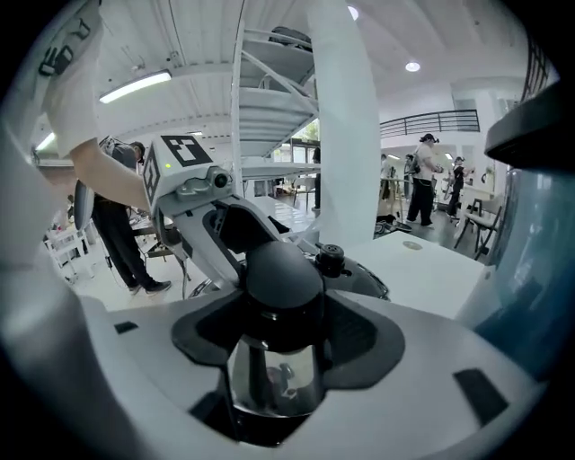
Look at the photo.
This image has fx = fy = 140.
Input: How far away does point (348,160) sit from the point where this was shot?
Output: Estimated at 0.53 m.
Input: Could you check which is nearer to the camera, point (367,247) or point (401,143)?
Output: Point (367,247) is the nearer one.
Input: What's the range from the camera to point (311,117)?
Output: About 0.86 m.
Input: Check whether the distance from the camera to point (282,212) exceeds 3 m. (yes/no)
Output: no
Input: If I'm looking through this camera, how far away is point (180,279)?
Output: Roughly 1.27 m from the viewpoint.
